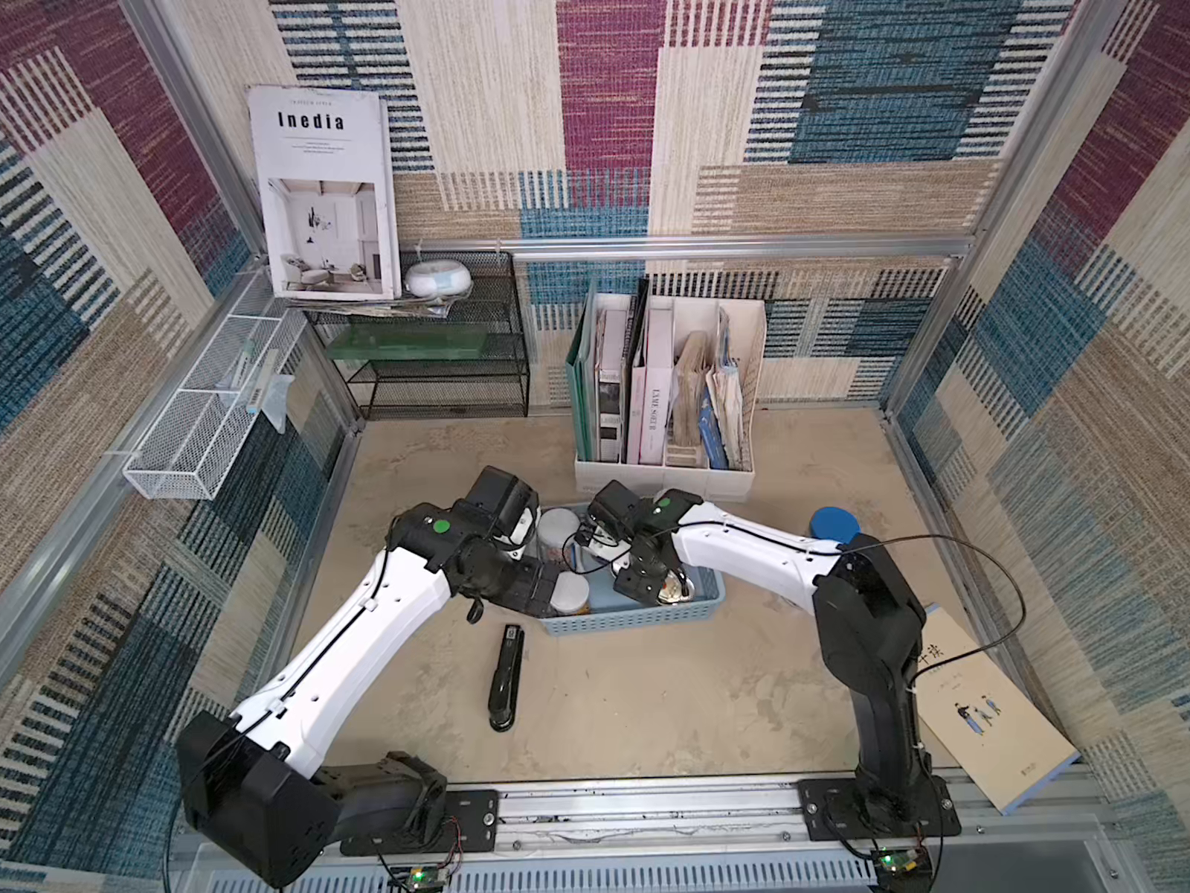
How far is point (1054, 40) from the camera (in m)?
0.759
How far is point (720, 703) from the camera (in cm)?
85.0
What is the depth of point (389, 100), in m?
0.787
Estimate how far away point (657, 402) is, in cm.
97.7
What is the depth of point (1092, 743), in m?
0.781
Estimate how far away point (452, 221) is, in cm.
93.4
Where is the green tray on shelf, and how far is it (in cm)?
(431, 341), 104.1 cm
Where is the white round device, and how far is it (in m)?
(433, 278), 0.876 m
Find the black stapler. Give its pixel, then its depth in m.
(504, 692), 0.819 m
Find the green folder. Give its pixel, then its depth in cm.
(581, 362), 86.7 cm
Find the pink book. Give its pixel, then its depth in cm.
(651, 402), 97.7 cm
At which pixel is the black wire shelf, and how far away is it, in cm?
(451, 341), 104.8 cm
